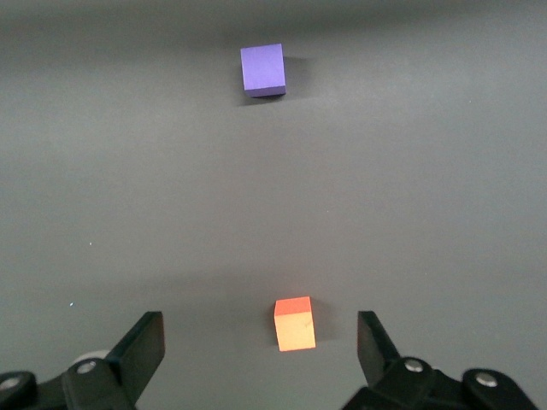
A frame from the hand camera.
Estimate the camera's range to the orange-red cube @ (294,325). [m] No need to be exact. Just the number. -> 0.54
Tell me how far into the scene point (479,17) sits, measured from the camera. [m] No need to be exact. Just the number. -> 0.51
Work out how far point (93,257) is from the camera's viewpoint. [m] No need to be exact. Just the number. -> 0.60
